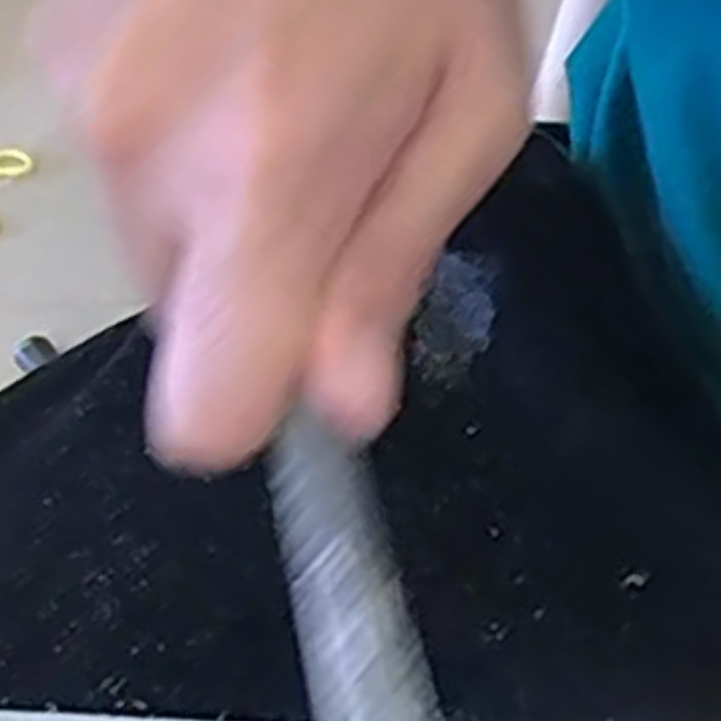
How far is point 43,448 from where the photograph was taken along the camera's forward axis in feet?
0.811

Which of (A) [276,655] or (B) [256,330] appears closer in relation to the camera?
(B) [256,330]

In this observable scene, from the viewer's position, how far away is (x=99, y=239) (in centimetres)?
75.1

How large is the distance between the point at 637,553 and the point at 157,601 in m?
0.153

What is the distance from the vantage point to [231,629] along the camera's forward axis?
0.782ft

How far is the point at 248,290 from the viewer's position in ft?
0.547

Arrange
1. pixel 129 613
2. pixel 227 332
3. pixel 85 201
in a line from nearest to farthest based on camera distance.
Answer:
pixel 227 332 → pixel 129 613 → pixel 85 201

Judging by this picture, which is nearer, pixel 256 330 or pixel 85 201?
pixel 256 330

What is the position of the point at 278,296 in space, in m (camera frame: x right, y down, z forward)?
(-0.012, -0.009, 0.168)

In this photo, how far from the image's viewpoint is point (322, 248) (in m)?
0.171

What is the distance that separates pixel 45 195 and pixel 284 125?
2.128ft

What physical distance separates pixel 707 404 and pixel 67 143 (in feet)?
1.898

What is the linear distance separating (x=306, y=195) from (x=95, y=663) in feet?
0.331

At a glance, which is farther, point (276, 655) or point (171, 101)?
point (276, 655)

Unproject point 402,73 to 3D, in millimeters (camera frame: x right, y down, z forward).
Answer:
(6, -43, 176)

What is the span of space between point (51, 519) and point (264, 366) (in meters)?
0.084

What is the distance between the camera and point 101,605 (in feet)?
0.732

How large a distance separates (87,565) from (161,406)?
0.066 m

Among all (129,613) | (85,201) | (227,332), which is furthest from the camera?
(85,201)

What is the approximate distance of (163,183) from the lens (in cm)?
17.4

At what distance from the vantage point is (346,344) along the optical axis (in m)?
0.174

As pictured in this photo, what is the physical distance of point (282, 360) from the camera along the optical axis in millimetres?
171

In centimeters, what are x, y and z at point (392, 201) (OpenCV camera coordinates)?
(0.5, -2.4, 17.9)
